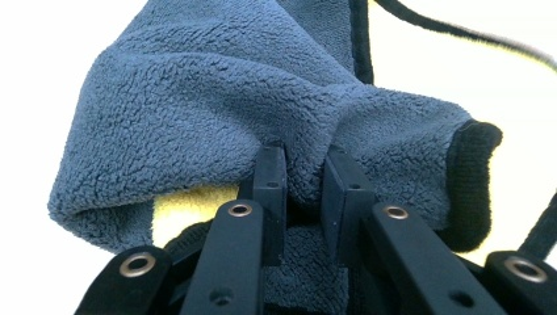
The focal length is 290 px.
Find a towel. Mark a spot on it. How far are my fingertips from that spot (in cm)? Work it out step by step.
Where the fingertips would meet: pixel (300, 174), depth ≈ 11.2 cm
Towel: pixel (221, 78), depth ≈ 9.7 cm
Forward = object depth − fingertip depth = 9.7 − 11.2 = -1.5 cm
Right of the fingertips ≈ -2.8 cm
Down from the fingertips ≈ -3.3 cm
Straight-line distance = √(forward² + right² + down²) = √((-1.5)² + (-2.8)² + (-3.3)²) = 4.6 cm
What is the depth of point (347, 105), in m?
0.10
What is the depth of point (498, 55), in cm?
19.4
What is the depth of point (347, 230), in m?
0.08
